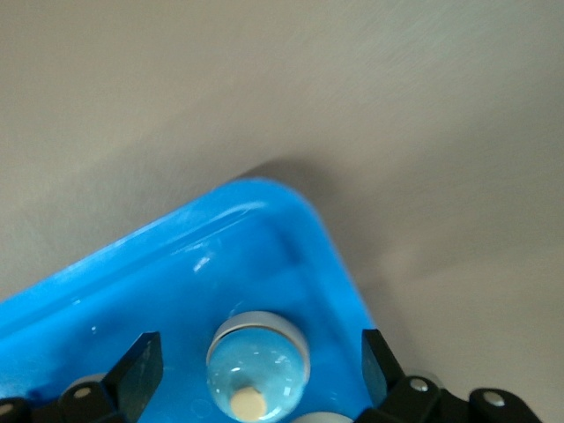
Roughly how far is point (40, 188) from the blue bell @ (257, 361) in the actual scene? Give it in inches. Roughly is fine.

about 7 in

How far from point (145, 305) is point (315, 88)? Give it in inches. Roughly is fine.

about 7 in

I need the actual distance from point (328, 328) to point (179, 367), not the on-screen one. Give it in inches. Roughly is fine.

about 4 in

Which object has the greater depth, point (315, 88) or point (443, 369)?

point (443, 369)

